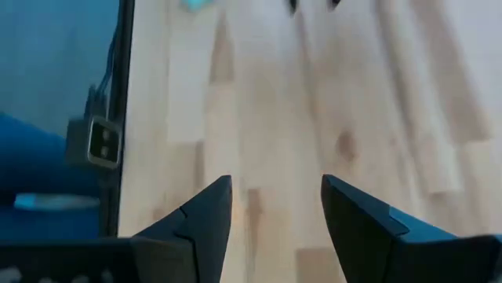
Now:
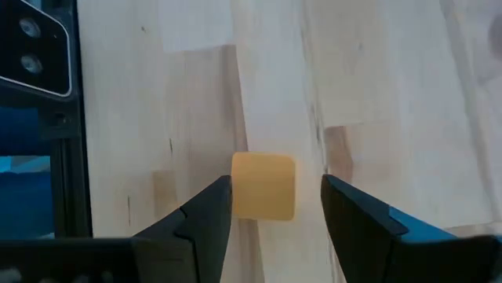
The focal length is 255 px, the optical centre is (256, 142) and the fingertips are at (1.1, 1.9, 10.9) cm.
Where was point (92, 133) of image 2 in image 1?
[125, 186]
